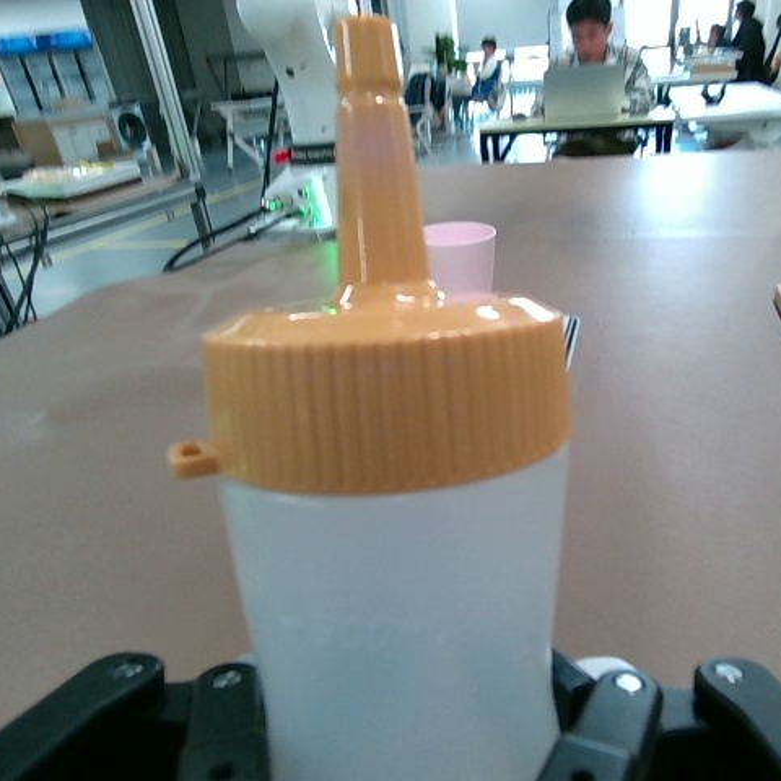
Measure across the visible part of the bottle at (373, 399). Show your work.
True span ~ 4.8 cm
Opposite edges: (207, 399), (568, 399)
Span in the image = 568 - 207 = 361 px
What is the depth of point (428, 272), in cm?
9.5
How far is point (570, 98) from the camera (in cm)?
257.2
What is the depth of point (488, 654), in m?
0.085
